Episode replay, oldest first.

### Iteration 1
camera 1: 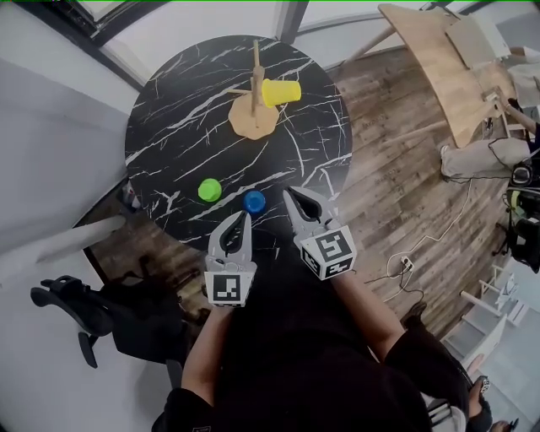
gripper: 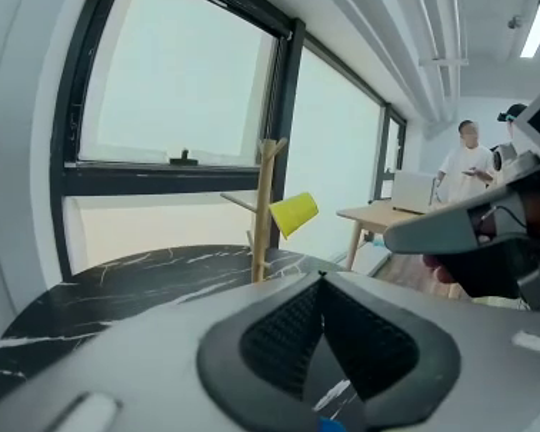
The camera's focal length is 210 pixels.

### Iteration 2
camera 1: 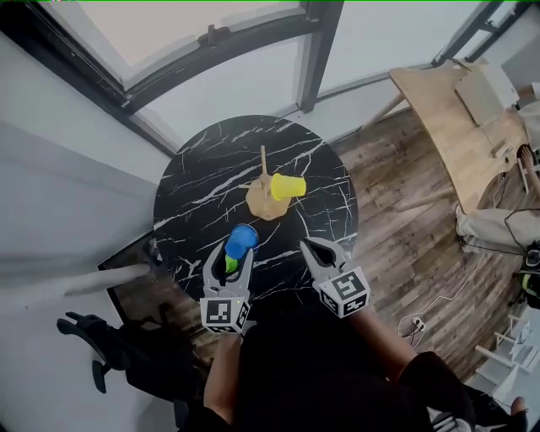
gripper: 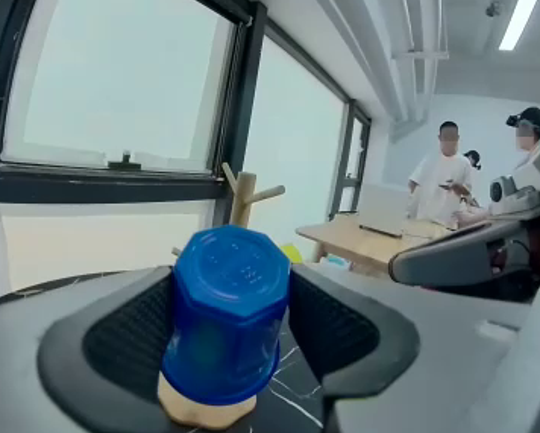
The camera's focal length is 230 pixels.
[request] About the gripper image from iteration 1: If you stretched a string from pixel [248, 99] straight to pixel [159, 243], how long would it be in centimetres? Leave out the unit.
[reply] 77.1
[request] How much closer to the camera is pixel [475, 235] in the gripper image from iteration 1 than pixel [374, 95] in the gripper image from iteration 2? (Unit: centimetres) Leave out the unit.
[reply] 181.0
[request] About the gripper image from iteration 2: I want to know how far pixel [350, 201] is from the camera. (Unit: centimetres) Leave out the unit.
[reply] 314.6
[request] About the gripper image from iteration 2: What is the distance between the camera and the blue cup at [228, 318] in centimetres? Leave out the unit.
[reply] 9.4
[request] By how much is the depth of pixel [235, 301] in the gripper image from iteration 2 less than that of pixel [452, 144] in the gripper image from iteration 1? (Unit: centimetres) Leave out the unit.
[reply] 257.1
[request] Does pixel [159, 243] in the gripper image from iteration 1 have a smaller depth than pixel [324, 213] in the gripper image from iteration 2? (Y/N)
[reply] Y.
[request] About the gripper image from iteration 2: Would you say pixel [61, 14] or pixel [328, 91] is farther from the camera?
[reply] pixel [328, 91]
